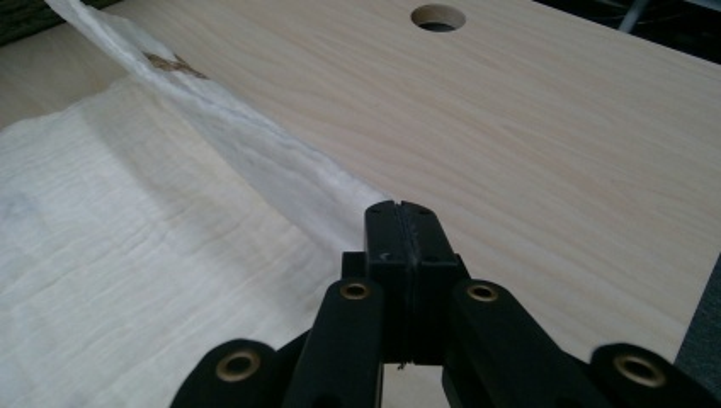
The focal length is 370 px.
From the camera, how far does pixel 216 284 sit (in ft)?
0.616

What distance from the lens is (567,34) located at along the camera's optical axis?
313 millimetres

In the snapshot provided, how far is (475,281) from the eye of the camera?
73 mm

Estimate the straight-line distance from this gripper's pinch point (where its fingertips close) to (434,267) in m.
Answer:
0.039

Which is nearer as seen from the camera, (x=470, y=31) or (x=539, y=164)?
(x=539, y=164)

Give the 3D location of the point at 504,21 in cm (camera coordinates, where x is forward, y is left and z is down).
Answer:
(32.7, -12.9, -16.3)

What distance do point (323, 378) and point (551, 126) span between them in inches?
9.90

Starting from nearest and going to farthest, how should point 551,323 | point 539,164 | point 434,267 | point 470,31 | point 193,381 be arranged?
point 193,381
point 434,267
point 551,323
point 539,164
point 470,31

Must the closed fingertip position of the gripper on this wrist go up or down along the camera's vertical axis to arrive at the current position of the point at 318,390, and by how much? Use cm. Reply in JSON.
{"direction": "down", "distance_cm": 1.8}

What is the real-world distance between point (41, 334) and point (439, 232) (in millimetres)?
199

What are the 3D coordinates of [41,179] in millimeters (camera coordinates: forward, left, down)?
(230, 200, -15)

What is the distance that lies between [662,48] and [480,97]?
16.8cm

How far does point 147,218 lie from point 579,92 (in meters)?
0.303

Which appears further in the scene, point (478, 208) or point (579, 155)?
point (579, 155)

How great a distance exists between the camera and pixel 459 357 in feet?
0.222

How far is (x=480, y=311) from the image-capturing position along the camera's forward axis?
6.4 cm

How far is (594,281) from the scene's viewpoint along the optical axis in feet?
0.604

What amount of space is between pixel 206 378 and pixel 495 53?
0.316 metres

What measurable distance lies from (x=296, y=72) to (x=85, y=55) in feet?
0.606

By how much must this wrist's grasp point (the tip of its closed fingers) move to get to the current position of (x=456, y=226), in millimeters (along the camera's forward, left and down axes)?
(93, -45, 6)

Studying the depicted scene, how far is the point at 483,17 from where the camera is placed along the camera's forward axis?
1.084 ft

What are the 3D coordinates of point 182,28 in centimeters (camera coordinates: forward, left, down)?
(33.0, 15.9, -15.8)

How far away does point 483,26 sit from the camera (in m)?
0.322

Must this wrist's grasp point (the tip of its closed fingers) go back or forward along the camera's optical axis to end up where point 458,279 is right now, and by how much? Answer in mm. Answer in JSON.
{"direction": "back", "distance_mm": 37}

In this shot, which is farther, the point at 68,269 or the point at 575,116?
the point at 575,116

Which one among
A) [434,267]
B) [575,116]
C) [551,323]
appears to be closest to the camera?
[434,267]

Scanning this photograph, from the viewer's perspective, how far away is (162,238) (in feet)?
0.668
